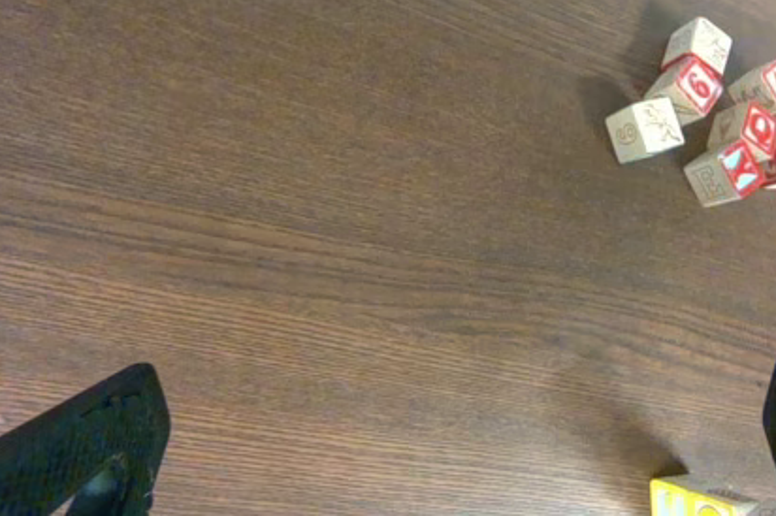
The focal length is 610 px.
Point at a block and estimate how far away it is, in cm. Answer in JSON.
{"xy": [643, 127], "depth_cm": 36.5}
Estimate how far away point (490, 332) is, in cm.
32.6
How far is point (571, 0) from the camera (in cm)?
40.6
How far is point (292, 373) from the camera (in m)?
0.282
